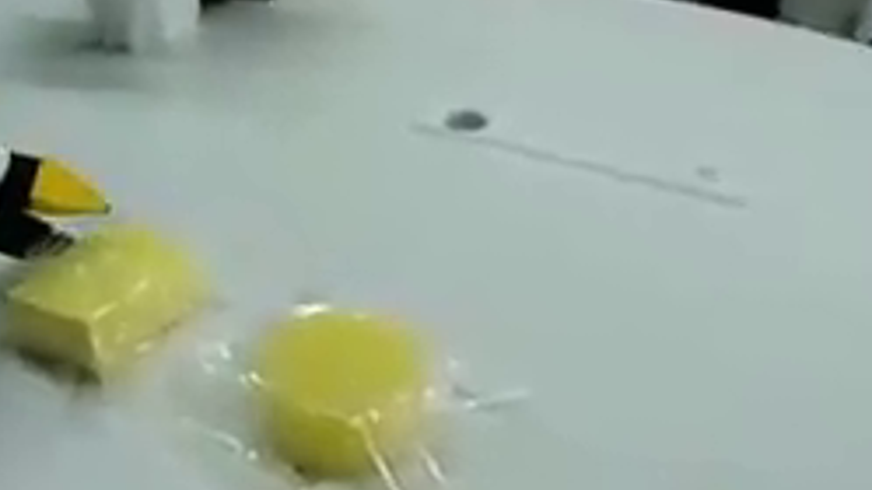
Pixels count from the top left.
How wide is the round yellow silicone block where the fingers would close on it? Use millimeters. Number only. -> 73
How far away from the viewer does the round yellow silicone block sit? Use millimeters. Number only. -> 322
